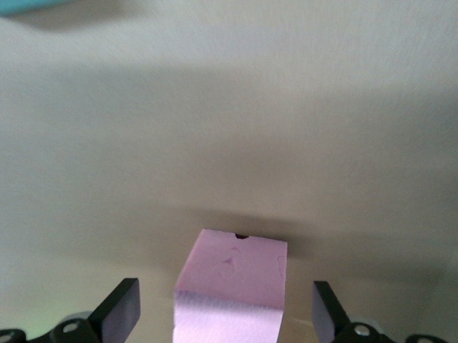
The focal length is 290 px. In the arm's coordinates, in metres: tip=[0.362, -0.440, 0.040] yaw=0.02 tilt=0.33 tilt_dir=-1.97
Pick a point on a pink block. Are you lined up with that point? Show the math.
Pink block: at (231, 295)
Spot straight below the gripper: (226, 295)
Offset right in the image ≈ 0.004 m
Offset up in the image ≈ 0.008 m
Image right, in the arm's axes = (cos(yaw), sin(yaw)) = (cos(0.02), sin(0.02)) = (1.000, 0.020)
Image up, in the arm's axes = (-sin(yaw), cos(yaw)) = (-0.020, 1.000)
Move = offset right × image right + offset up × image up = 0.004 × (1.000, 0.020) + 0.008 × (-0.020, 1.000) = (0.004, 0.008) m
Goal = tip + move = (0.362, -0.440) + (0.004, 0.008) = (0.366, -0.432) m
Distance to move = √(0.004² + 0.008²) = 0.009 m
Lined up (within 0.02 m)? 0.009 < 0.02, so yes
